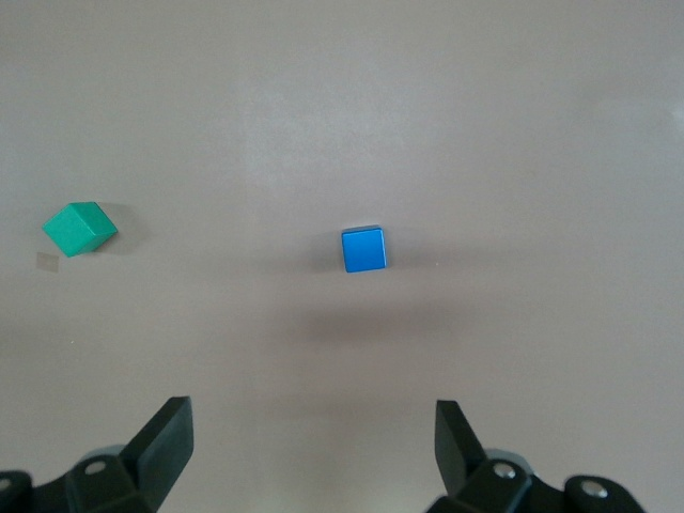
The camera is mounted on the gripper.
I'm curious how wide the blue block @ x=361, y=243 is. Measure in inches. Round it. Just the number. 2
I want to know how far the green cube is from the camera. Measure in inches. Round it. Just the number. 20
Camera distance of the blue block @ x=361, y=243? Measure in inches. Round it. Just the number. 20
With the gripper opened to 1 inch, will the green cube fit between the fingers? no
